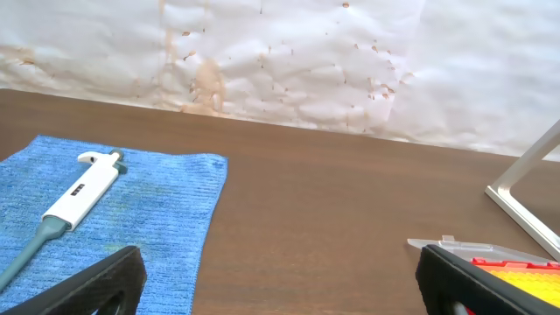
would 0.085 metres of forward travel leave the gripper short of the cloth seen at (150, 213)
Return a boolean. True
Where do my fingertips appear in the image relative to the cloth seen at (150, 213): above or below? Below
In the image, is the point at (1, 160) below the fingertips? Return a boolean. False
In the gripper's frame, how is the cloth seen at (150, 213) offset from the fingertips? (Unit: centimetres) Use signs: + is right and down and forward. [-15.9, 13.5, 19.1]
